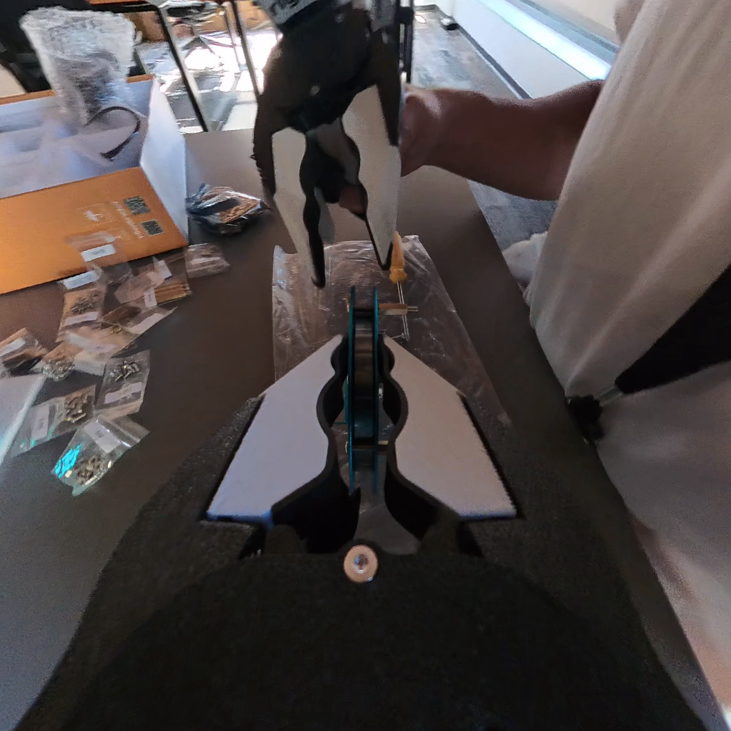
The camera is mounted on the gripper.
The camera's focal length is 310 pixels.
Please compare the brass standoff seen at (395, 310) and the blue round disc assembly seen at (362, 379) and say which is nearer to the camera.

The blue round disc assembly.

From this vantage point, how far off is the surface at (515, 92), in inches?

Around 100.9 in.

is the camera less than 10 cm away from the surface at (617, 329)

No.

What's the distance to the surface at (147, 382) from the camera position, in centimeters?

Around 26.5 cm.

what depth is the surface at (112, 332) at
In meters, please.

Around 0.289 m.

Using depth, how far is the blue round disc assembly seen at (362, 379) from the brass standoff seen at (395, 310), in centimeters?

Around 17.6 cm.

